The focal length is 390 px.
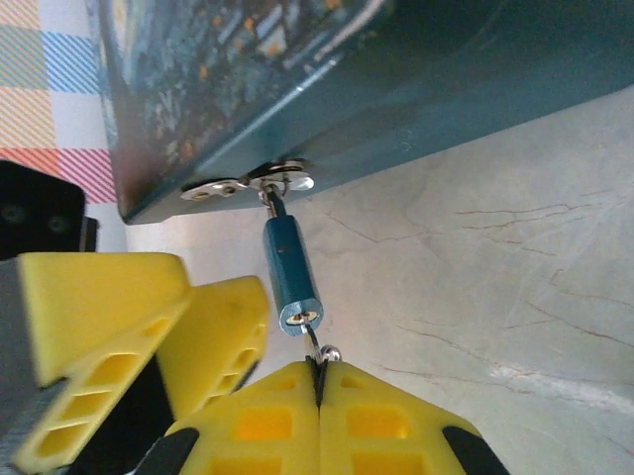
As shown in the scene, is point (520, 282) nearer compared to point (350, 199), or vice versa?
point (520, 282)

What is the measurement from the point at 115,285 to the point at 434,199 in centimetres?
9.5

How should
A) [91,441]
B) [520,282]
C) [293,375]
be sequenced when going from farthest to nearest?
[91,441], [520,282], [293,375]

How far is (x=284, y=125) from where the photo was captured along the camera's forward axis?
0.07 meters

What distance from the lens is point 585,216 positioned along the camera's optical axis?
0.09 m

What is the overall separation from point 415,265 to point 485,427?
0.174 ft

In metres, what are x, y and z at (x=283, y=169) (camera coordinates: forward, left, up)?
(0.094, 0.007, 0.017)

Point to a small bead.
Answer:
(331,353)

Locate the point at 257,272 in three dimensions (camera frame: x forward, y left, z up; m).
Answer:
(0.233, 0.033, -0.020)

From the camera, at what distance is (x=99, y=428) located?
13.8 centimetres

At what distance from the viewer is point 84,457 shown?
0.428 feet

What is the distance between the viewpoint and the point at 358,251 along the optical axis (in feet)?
0.51

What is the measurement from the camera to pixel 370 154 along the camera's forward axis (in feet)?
0.33

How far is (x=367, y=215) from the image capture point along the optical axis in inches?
5.85

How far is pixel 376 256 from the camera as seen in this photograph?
147 millimetres

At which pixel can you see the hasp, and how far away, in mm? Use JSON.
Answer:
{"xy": [267, 180], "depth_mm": 99}

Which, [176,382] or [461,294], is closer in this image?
[461,294]

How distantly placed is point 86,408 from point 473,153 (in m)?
0.12

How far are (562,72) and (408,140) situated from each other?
0.108 ft
